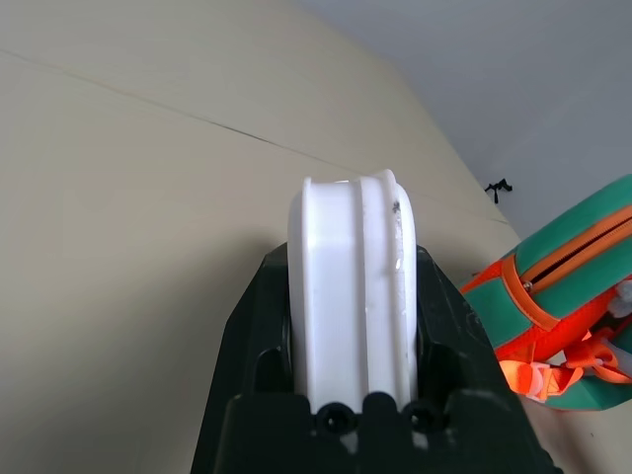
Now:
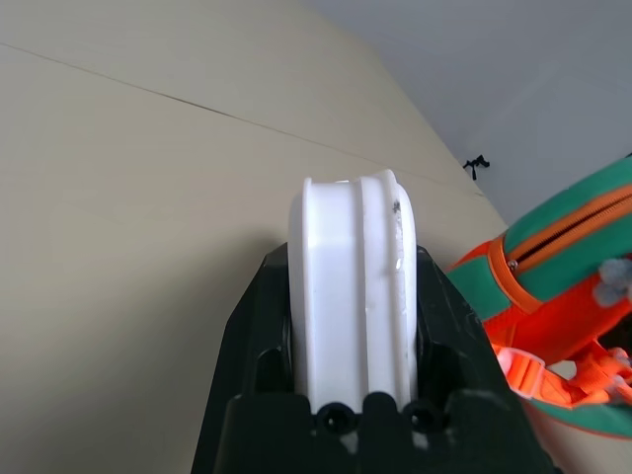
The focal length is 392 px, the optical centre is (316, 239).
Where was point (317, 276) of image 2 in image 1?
moved
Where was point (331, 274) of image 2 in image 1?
moved
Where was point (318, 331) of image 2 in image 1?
moved
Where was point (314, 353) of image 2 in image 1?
moved
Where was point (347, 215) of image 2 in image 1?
moved
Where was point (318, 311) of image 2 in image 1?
moved
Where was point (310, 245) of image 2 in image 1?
moved
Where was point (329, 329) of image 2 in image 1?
moved
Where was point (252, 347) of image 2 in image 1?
on the gripper
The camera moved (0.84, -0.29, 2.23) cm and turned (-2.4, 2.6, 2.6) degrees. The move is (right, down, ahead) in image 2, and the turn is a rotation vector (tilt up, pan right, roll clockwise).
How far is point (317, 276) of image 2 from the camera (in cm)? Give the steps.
Same point in image 1: it moved, so can't triangulate
Depth by eye ≈ 8.3 cm
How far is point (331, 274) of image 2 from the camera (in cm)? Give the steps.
Same point in image 1: it moved, so can't triangulate
Depth by eye ≈ 8.3 cm
